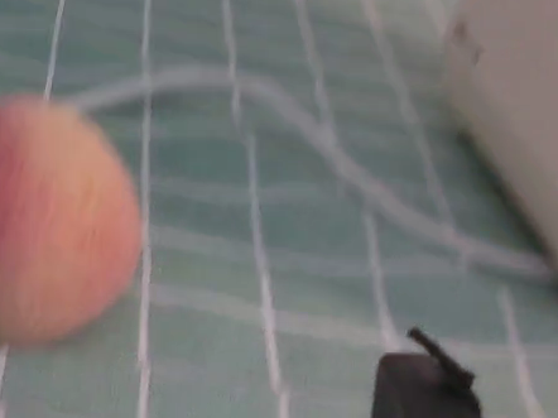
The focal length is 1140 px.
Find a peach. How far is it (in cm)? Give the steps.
Pixel: (24, 217)
Edges: (24, 95), (24, 347)
Size in the image = 347 - 95 = 252 px
Physical size ≈ 7.9 cm
Distance from the camera = focal length * physical size / size in the image = 1140 * 7.9 / 252 = 35.7 cm
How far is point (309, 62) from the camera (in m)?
0.612
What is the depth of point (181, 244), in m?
0.437
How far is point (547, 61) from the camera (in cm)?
48.7
